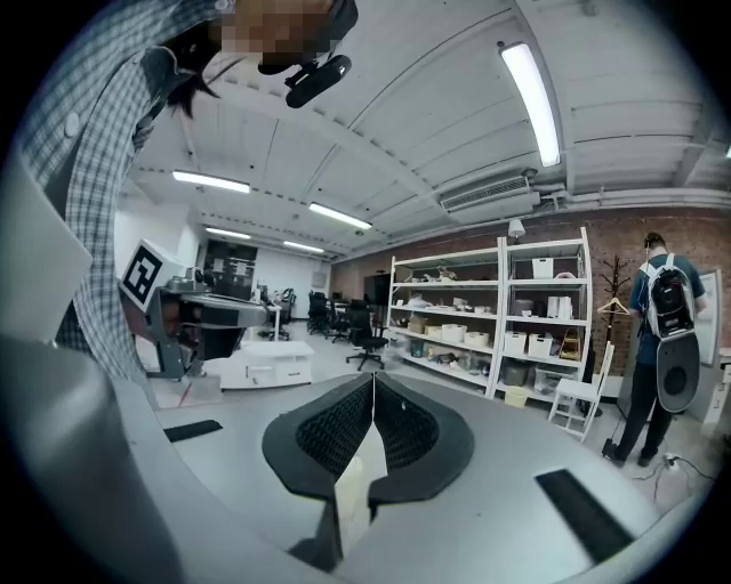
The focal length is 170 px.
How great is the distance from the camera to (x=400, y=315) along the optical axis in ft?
11.92

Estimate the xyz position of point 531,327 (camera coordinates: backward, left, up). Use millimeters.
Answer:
(-1827, -2093, -482)

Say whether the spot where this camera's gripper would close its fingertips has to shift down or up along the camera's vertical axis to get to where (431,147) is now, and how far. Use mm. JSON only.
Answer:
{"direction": "up", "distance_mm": 1715}

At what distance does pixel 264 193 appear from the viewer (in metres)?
2.60

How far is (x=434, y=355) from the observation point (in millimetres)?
2734

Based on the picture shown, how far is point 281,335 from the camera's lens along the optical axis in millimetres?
3663

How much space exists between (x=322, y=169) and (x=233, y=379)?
279.0cm

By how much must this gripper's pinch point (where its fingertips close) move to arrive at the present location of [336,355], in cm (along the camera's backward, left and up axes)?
(-291.6, 70.9, -111.0)

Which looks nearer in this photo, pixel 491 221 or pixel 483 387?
pixel 483 387

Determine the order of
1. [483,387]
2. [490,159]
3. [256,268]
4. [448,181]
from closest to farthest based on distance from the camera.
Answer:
[490,159]
[483,387]
[448,181]
[256,268]

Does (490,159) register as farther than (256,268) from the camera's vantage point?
No

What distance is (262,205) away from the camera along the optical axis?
306.2 centimetres

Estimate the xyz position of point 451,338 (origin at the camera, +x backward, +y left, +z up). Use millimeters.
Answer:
(-2209, -1039, -631)

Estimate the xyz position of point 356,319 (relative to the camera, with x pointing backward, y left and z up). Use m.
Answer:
(-2.913, 0.315, -0.478)

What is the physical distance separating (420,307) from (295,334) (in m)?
3.20

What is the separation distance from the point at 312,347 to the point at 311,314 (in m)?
1.55

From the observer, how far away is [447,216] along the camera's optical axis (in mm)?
2778

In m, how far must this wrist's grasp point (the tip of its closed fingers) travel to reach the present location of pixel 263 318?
0.17

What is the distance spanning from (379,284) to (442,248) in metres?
1.54

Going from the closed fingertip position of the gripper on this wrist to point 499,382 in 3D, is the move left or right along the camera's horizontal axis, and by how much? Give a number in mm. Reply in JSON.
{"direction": "right", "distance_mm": 1523}

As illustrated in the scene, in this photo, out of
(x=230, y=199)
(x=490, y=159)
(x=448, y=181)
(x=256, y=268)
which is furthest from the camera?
(x=256, y=268)

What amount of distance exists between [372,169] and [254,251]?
5.09 metres

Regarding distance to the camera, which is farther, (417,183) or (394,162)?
(417,183)

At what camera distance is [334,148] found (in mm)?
1720

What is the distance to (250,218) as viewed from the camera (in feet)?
11.97

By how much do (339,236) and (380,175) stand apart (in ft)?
9.22

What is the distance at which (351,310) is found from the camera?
2.97m
